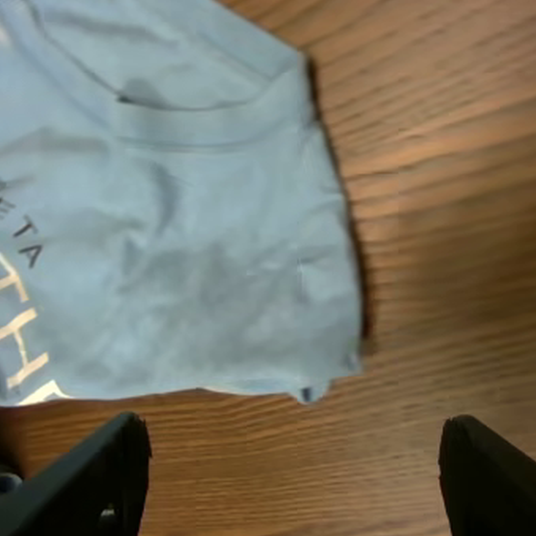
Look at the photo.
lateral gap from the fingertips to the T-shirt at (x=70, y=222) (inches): left 4.5
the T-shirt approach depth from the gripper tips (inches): 6.7
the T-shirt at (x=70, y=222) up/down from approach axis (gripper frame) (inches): down 0.9
